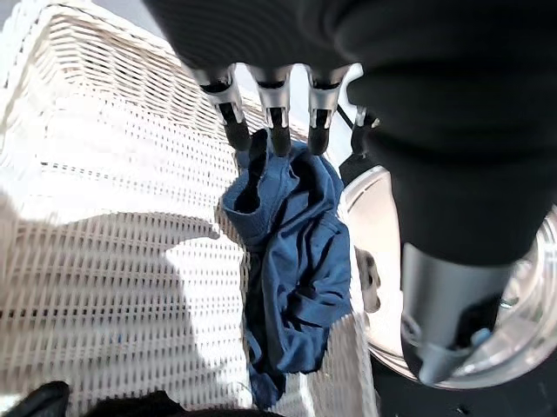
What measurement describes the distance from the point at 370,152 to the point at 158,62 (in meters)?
0.249

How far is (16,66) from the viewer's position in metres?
0.160

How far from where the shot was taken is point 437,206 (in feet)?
0.197

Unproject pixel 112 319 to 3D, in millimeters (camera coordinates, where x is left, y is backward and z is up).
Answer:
(124, -197, -69)

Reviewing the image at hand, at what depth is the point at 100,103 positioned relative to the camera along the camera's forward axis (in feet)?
0.780

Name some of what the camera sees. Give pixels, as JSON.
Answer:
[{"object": "blue garment", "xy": [292, 260]}]

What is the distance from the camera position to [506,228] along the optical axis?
5.7cm

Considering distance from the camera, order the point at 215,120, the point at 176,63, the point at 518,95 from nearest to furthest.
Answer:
the point at 518,95, the point at 176,63, the point at 215,120

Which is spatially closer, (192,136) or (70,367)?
(70,367)

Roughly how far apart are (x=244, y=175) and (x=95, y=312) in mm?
176

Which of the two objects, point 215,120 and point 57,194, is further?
point 215,120

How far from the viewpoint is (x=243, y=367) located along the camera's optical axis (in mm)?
248

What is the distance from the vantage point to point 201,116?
0.294m

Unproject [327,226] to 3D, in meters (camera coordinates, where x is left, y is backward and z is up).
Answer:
(-0.045, -0.289, -0.003)

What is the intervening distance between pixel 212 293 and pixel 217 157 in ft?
0.493

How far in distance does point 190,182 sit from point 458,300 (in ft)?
0.832

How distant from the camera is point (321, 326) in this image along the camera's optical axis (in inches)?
9.69

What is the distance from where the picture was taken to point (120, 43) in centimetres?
22.0
